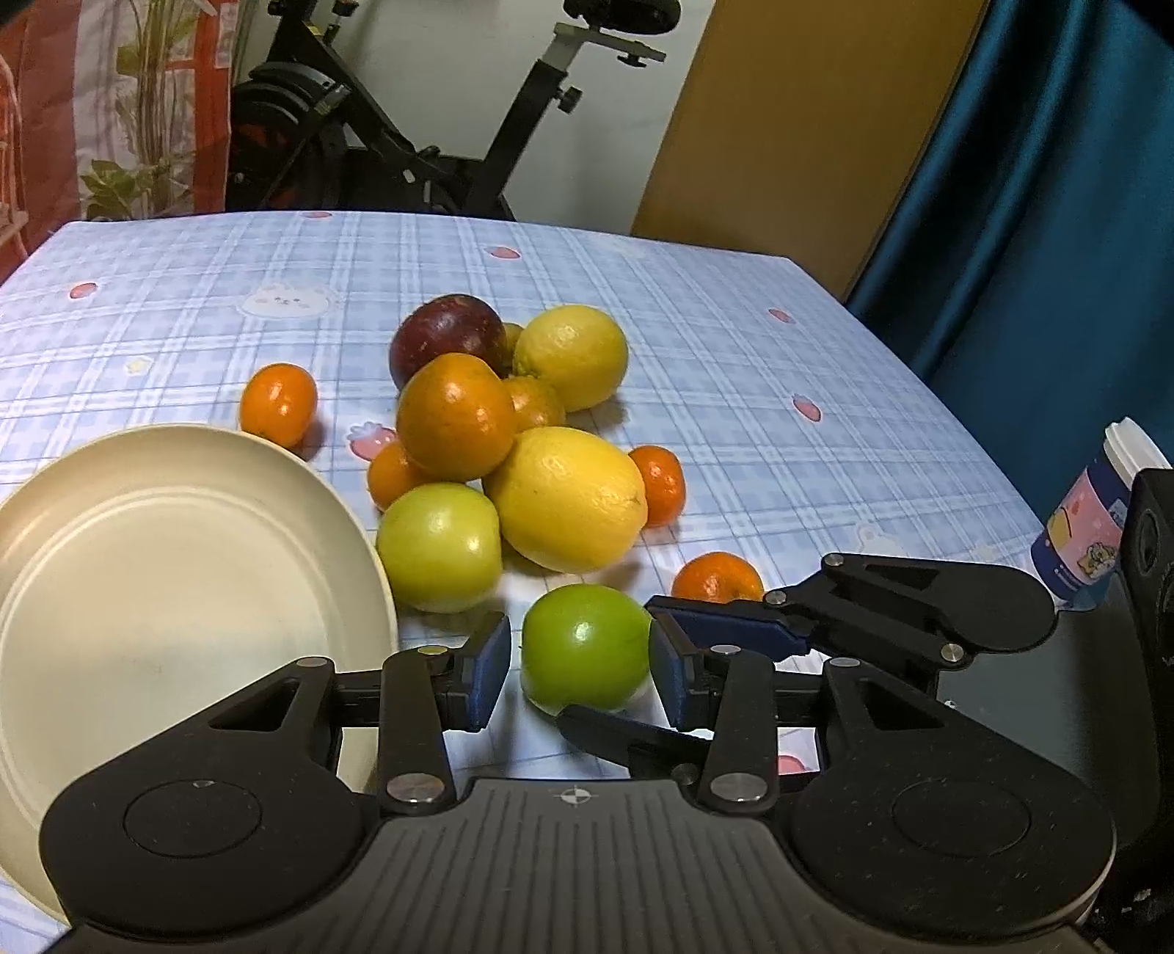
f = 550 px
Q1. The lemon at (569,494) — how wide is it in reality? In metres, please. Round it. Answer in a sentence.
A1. A grasp on the lemon at (569,494) requires a jaw opening of about 0.06 m.

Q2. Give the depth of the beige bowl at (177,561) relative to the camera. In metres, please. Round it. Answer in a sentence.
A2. The beige bowl at (177,561) lies at roughly 0.17 m from the camera.

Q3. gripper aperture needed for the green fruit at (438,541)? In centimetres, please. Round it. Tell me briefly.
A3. In reality, the green fruit at (438,541) is 4 cm wide.

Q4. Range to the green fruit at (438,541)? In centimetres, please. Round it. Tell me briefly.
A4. The depth of the green fruit at (438,541) is 17 cm.

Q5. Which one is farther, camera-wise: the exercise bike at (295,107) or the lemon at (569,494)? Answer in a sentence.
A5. Between the exercise bike at (295,107) and the lemon at (569,494), the object deeper in the scene is the exercise bike.

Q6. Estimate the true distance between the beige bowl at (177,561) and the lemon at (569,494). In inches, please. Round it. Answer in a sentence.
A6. The beige bowl at (177,561) and the lemon at (569,494) are 6 in apart.

